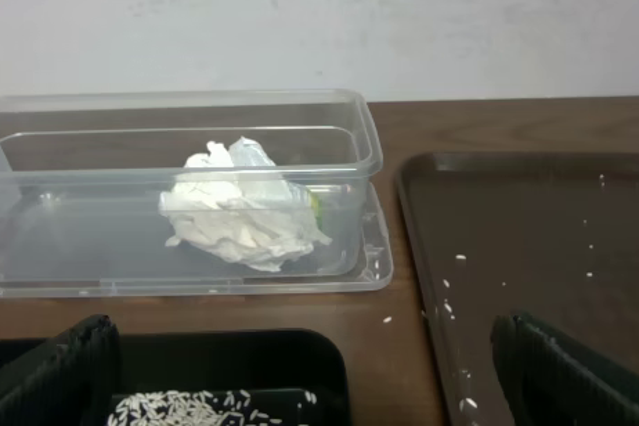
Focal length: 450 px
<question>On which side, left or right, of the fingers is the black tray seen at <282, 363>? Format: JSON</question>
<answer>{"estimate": "left"}</answer>
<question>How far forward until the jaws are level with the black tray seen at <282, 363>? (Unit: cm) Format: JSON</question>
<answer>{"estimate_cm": 11}</answer>
